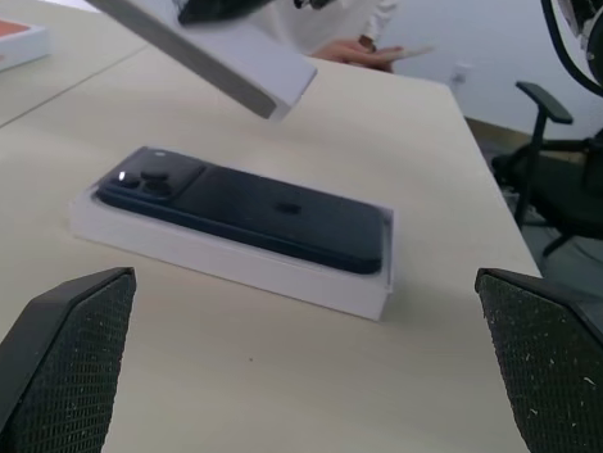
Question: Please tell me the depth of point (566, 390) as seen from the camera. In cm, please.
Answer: 7.7 cm

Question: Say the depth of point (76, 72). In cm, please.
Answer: 49.0 cm

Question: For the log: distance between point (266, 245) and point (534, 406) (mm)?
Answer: 186 mm

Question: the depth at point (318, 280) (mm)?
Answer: 257 mm

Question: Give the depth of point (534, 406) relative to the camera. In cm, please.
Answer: 8.5 cm

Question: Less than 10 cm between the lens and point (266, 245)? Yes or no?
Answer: no

